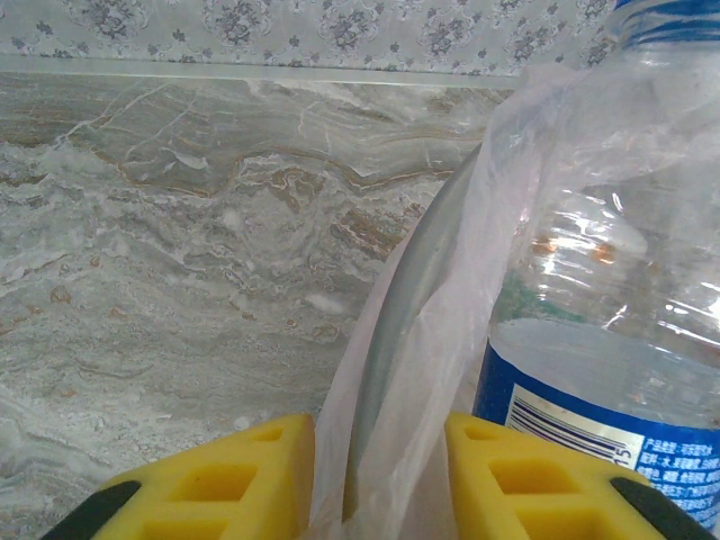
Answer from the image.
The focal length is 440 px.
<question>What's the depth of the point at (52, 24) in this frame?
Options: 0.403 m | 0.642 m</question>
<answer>0.403 m</answer>
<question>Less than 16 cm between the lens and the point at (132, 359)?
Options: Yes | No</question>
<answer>No</answer>
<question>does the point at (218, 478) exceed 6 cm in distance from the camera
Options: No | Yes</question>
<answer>Yes</answer>
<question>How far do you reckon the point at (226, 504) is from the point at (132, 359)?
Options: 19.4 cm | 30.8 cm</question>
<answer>30.8 cm</answer>
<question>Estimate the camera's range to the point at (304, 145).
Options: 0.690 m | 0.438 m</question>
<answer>0.438 m</answer>
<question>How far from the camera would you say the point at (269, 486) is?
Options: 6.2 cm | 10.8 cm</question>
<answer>6.2 cm</answer>
